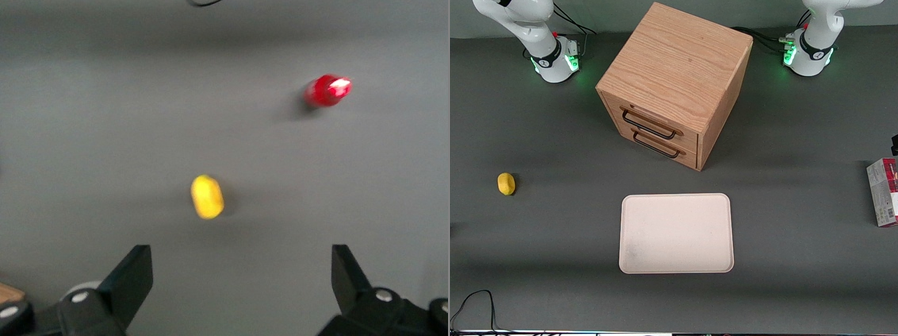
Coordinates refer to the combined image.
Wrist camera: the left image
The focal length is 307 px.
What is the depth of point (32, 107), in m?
0.597
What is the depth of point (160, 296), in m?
0.645
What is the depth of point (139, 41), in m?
0.581
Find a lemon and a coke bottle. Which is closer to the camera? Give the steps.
Lemon: at (207, 196), depth ≈ 56.8 cm
Coke bottle: at (327, 90), depth ≈ 42.4 cm
Depths: 42.4 < 56.8
Closer: coke bottle
